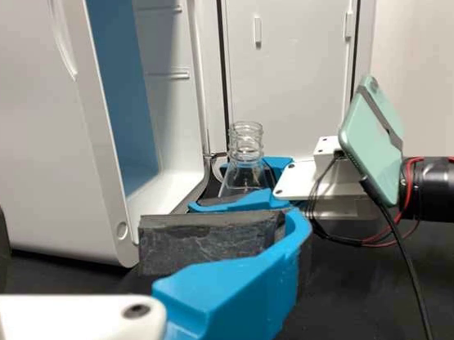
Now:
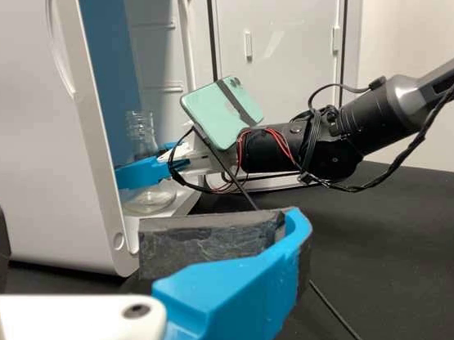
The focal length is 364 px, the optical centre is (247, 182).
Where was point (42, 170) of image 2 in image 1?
[43, 156]
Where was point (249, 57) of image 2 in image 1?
[257, 43]
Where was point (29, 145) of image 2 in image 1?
[29, 129]
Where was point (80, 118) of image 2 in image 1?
[82, 102]
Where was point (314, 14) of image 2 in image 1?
out of view
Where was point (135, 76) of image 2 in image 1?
[140, 62]
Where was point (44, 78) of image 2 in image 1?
[44, 58]
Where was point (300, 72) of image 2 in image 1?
[311, 60]
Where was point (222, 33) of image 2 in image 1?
[231, 18]
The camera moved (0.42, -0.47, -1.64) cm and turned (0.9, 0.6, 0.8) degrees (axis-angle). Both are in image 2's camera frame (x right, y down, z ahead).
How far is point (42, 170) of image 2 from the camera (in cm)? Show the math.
Same point in image 1: (43, 156)
Lens distortion: small
With the camera's turn undone = (43, 156) rotated by (-0.9, -0.6, -0.8) degrees = (38, 164)
Shift in y = 164 - 170 = -6 px, too small to triangulate
Depth ≈ 37.1 cm
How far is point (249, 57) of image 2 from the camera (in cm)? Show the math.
Same point in image 1: (257, 43)
Lens distortion: small
With the camera's turn undone = (257, 43) rotated by (-0.9, -0.6, -0.8) degrees = (251, 49)
Shift in y = 49 - 57 = -8 px, too small to triangulate
Depth ≈ 55.9 cm
